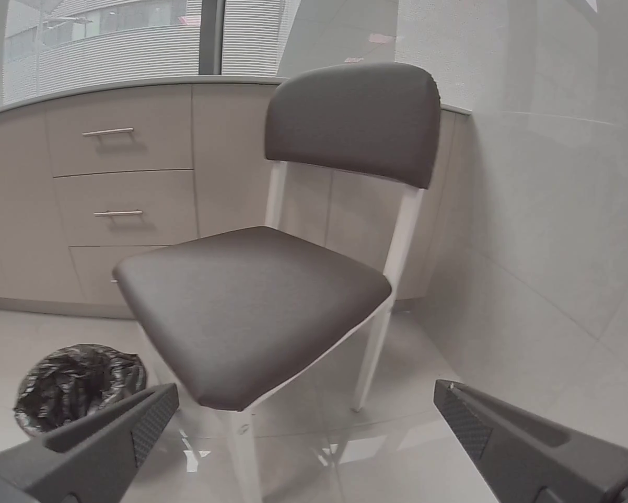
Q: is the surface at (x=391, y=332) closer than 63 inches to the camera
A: Yes
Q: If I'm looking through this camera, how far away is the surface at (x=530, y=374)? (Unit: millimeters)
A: Roughly 530 millimeters from the viewpoint.
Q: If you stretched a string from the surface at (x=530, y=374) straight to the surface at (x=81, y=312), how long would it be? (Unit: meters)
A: I'd say 1.486 meters.
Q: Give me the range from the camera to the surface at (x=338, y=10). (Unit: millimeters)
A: The surface at (x=338, y=10) sits about 883 millimeters away.
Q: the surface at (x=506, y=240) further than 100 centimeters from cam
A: No
